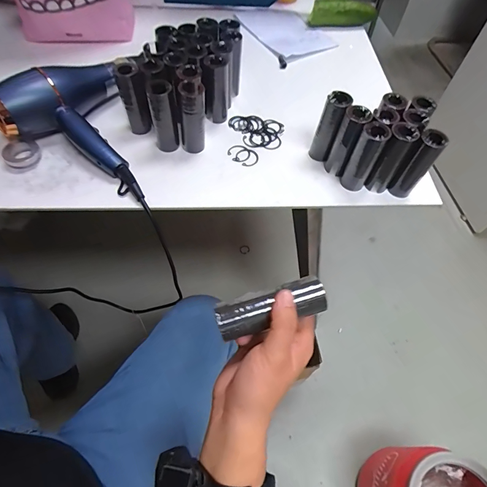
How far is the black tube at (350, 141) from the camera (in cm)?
50.9
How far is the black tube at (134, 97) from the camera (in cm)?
53.0
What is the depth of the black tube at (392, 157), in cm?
49.5
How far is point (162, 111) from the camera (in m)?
0.49
